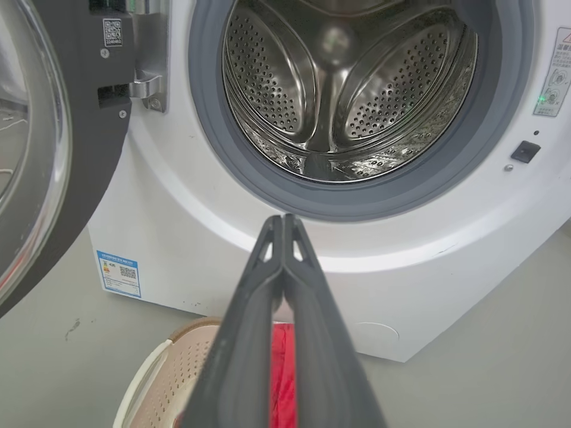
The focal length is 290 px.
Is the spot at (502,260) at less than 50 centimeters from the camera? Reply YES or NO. YES
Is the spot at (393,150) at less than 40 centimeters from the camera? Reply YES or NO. NO
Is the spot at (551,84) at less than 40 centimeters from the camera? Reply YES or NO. YES
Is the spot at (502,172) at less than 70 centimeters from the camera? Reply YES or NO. YES
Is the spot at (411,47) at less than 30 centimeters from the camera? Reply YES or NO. NO
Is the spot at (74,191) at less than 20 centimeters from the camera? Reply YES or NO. NO
